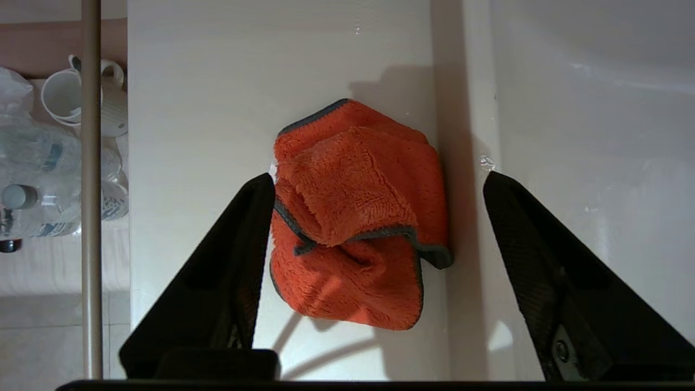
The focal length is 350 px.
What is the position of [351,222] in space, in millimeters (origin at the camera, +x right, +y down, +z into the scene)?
(2, 10, 168)

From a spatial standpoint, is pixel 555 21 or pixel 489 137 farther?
pixel 555 21

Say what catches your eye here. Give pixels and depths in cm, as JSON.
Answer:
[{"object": "smooth off-white counter", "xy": [206, 108], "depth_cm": 24.5}]

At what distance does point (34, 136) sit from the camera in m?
0.500

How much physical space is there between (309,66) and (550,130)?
195 millimetres

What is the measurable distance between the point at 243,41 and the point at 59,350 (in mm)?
1217

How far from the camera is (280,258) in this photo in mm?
218

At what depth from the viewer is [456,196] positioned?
0.209 meters

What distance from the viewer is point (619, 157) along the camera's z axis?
0.287 meters

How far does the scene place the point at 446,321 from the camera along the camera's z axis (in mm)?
234

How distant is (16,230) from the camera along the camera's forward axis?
20.94 inches

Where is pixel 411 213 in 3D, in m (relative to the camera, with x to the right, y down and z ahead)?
(0.030, 0.006, 0.168)

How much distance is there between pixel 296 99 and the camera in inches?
9.70

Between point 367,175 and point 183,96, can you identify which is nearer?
point 367,175

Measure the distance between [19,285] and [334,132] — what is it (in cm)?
79.4

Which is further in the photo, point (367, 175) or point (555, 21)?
point (555, 21)

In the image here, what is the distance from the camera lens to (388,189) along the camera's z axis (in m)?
0.170

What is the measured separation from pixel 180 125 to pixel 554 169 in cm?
28.3
